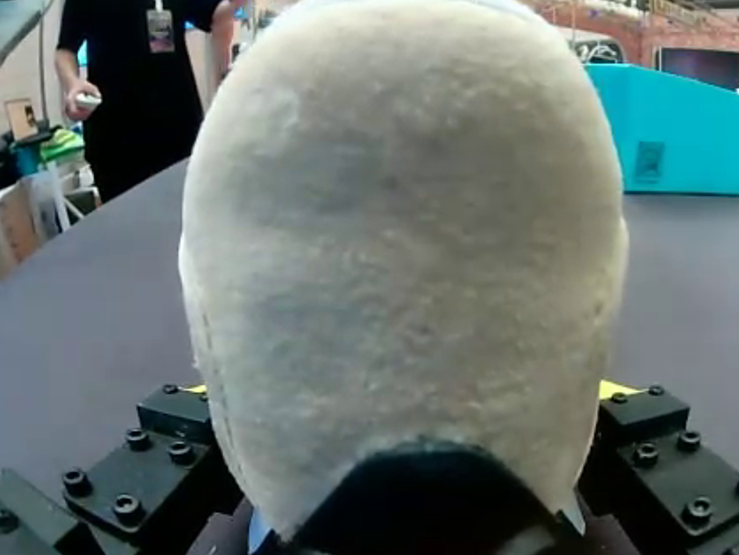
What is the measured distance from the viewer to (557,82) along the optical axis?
0.04 m

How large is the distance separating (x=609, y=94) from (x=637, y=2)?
5.84 metres

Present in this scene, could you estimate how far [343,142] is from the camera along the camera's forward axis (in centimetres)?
4.6

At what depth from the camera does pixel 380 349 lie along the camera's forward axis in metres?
0.05

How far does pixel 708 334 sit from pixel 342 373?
198 millimetres

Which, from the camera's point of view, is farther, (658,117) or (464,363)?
(658,117)

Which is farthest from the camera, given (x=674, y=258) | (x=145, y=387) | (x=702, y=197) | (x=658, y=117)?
(x=702, y=197)

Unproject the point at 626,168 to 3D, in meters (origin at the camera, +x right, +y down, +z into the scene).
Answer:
(0.271, -0.111, 0.313)

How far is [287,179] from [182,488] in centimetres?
5.9

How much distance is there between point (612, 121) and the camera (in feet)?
1.03

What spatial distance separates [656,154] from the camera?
0.30 meters

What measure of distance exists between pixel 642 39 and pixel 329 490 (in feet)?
20.63

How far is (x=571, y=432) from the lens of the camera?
0.05 m

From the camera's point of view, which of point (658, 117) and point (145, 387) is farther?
point (658, 117)

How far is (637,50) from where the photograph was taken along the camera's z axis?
3649 mm

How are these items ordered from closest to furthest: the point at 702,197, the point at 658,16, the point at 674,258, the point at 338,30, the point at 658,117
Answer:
the point at 338,30, the point at 674,258, the point at 658,117, the point at 702,197, the point at 658,16

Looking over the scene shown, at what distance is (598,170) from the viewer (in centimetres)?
4.7

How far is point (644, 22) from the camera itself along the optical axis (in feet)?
10.89

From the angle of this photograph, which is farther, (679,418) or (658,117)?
(658,117)

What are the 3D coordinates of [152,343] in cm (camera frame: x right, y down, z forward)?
(-11.6, 3.8, 17.2)

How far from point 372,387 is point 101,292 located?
0.26m

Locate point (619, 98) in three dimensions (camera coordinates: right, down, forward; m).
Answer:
(0.260, -0.185, 0.291)

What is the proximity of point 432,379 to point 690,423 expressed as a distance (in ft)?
0.43
